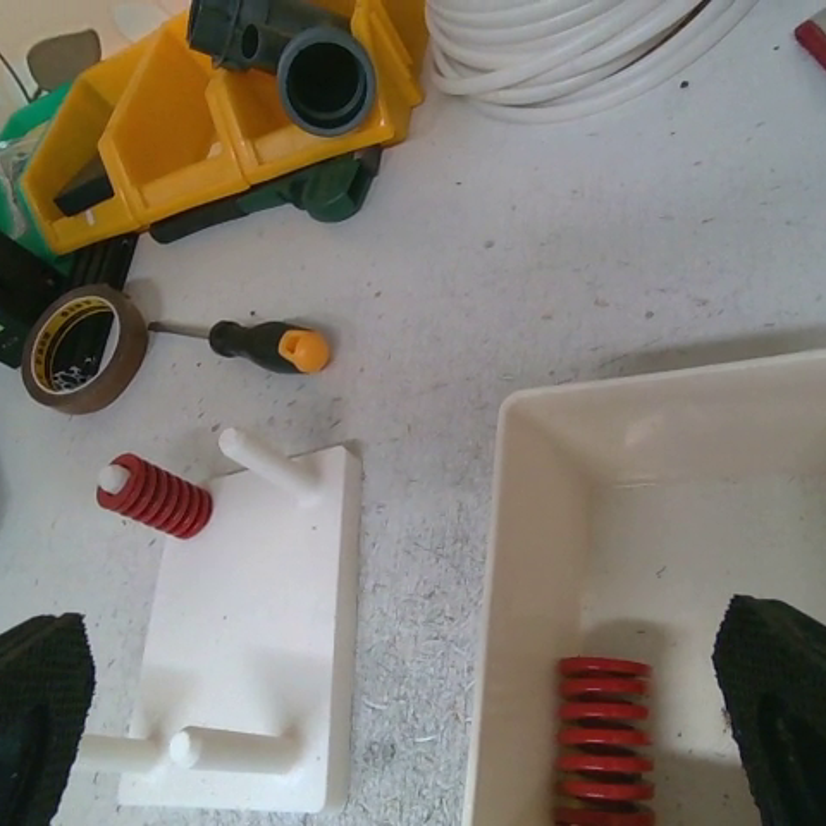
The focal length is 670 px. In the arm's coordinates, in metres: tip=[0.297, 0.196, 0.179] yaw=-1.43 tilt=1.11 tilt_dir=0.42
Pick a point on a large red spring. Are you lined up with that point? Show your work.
Large red spring: at (604, 790)
Spot straight below the gripper: (630, 744)
Error right in the picture ≈ -0.009 m
Error up in the picture ≈ -0.012 m
Picture right, in the arm's axes = (cos(yaw), sin(yaw)) = (cos(-1.43), sin(-1.43)) = (0.140, -0.990)
Picture up, in the arm's axes = (-sin(yaw), cos(yaw)) = (0.990, 0.140)
Move = error right · picture right + error up · picture up = -0.009 · (0.140, -0.990) + (-0.012) · (0.990, 0.140) = (-0.013, 0.007) m
Target = tip + move = (0.297, 0.196) + (-0.013, 0.007) = (0.284, 0.203) m
Distance to move = √((-0.013)² + 0.007²) = 0.015 m
Lined up (within 0.02 m)? 0.015 < 0.02, so yes
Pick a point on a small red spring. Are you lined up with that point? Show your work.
Small red spring: at (154, 498)
Spot straight below the gripper: (630, 744)
Error right in the picture ≈ -0.203 m
Error up in the picture ≈ 0.119 m
Picture right, in the arm's axes = (cos(yaw), sin(yaw)) = (cos(-1.43), sin(-1.43)) = (0.140, -0.990)
Picture up, in the arm's axes = (-sin(yaw), cos(yaw)) = (0.990, 0.140)
Move = error right · picture right + error up · picture up = -0.203 · (0.140, -0.990) + 0.119 · (0.990, 0.140) = (0.089, 0.218) m
Target = tip + move = (0.297, 0.196) + (0.089, 0.218) = (0.386, 0.414) m
Distance to move = √(0.089² + 0.218²) = 0.235 m
Lined up (within 0.02 m)? 0.235 ≥ 0.02, so no
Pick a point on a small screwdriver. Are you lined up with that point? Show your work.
Small screwdriver: at (276, 345)
Spot straight below the gripper: (630, 744)
Error right in the picture ≈ -0.152 m
Error up in the picture ≈ 0.208 m
Picture right, in the arm's axes = (cos(yaw), sin(yaw)) = (cos(-1.43), sin(-1.43)) = (0.140, -0.990)
Picture up, in the arm's axes = (-sin(yaw), cos(yaw)) = (0.990, 0.140)
Move = error right · picture right + error up · picture up = -0.152 · (0.140, -0.990) + 0.208 · (0.990, 0.140) = (0.185, 0.180) m
Target = tip + move = (0.297, 0.196) + (0.185, 0.180) = (0.482, 0.376) m
Distance to move = √(0.185² + 0.180²) = 0.258 m
Lined up (within 0.02 m)? 0.258 ≥ 0.02, so no
